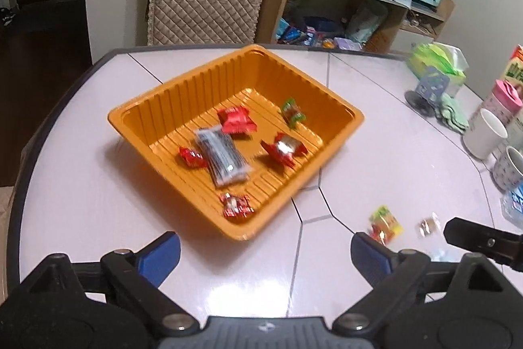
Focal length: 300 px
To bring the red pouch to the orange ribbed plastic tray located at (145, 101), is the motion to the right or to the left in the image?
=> left
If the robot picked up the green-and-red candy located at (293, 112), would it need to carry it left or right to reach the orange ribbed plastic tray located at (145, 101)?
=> left
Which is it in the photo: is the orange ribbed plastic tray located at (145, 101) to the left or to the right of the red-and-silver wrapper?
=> left
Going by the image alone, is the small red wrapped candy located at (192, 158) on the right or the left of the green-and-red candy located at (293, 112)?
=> left
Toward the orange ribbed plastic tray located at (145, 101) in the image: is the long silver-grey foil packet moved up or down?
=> up
